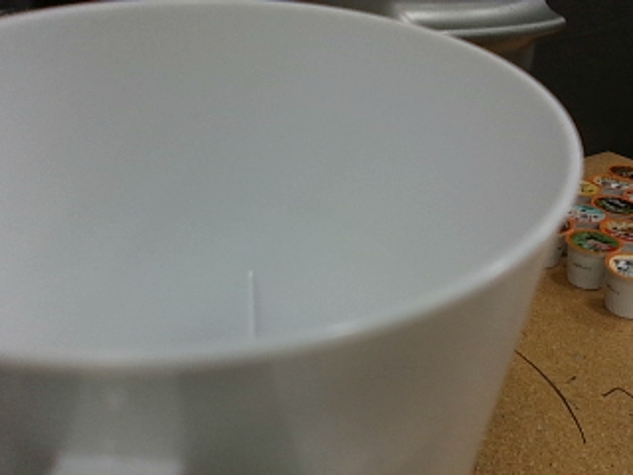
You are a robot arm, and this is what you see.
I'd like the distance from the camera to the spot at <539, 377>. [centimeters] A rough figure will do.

approximately 47 cm

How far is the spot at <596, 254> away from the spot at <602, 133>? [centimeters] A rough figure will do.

approximately 41 cm

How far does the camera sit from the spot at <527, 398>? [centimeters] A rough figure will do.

approximately 45 cm

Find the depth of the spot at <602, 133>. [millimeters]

approximately 901 mm

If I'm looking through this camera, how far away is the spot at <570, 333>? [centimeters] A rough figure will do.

approximately 52 cm

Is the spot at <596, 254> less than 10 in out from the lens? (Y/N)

N

